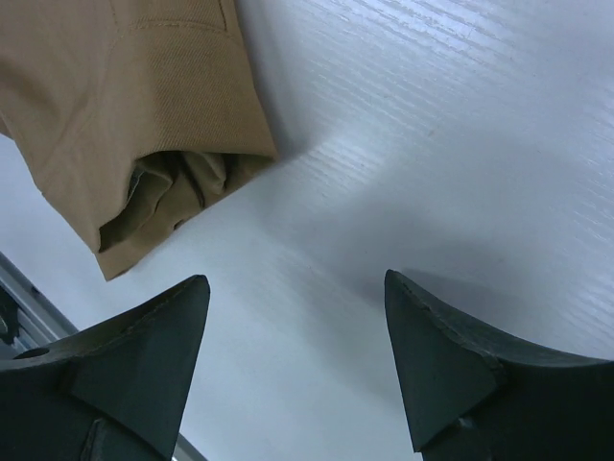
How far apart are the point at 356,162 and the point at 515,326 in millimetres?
84

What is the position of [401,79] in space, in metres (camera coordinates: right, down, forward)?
(0.032, -0.053, 0.130)

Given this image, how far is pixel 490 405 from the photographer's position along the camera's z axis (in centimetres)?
6.2

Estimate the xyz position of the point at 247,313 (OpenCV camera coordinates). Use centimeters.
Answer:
(-3.4, 4.4, 20.9)

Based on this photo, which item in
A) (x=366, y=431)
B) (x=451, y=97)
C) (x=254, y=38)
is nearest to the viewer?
(x=451, y=97)

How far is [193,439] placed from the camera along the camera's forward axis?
0.949 feet

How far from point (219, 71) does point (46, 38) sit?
121mm

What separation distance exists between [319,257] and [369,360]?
5.4 cm

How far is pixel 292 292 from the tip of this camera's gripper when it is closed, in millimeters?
39

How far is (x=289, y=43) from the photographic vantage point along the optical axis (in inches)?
5.78

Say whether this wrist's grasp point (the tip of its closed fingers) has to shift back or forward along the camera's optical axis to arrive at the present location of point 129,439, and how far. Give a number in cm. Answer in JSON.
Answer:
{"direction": "back", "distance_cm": 6.5}

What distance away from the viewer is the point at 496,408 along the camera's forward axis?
0.198 feet

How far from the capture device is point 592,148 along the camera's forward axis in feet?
0.357

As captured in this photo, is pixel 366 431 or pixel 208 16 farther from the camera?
pixel 366 431

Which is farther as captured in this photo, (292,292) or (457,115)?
(292,292)

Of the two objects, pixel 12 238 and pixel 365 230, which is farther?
pixel 12 238

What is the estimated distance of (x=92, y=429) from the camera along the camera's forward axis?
7.0 centimetres

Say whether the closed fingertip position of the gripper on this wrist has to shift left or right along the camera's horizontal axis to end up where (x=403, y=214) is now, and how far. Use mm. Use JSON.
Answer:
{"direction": "right", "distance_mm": 41}

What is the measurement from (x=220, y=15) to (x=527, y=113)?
112 millimetres

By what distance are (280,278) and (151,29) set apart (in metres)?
0.117

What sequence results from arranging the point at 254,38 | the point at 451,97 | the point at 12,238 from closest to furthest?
the point at 451,97 < the point at 254,38 < the point at 12,238

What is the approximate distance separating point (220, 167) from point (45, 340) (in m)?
0.356

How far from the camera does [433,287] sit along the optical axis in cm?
14.9

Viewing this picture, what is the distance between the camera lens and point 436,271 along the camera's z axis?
14.6 centimetres

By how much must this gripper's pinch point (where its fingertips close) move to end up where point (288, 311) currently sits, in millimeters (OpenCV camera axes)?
(-5, 21, 44)

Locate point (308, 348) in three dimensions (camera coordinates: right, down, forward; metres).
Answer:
(0.000, 0.059, 0.194)

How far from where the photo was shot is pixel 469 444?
7.2cm
